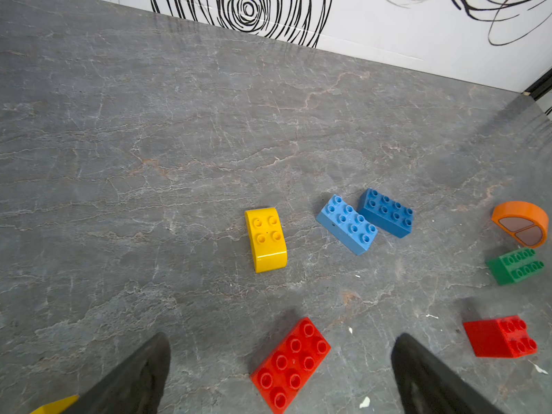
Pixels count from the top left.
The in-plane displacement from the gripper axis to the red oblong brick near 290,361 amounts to 0.7 cm right and 9.8 cm down.
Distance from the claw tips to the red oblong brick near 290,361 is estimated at 11.2 cm.
